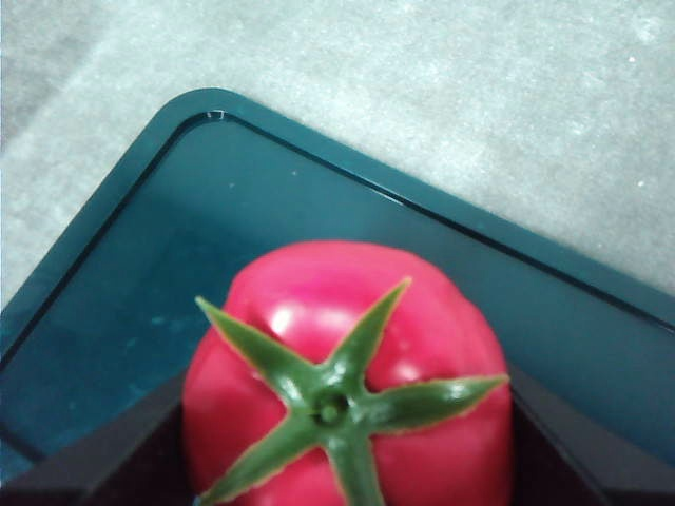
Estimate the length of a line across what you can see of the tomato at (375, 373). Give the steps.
Physical size ≈ 5.2 cm
Edges: (188, 373), (503, 373)
Size in pixels = 503 − 188 = 315 px
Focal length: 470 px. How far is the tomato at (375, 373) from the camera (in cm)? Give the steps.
Distance from the camera = focal length × physical size / size in pixels = 470 × 5.2 / 315 = 7.8 cm
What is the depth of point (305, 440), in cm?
6.6
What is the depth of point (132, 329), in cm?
17.4
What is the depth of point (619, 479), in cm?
6.8
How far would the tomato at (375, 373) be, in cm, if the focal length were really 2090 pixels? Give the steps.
Distance from the camera = focal length × physical size / size in pixels = 2090 × 5.2 / 315 = 34.5 cm
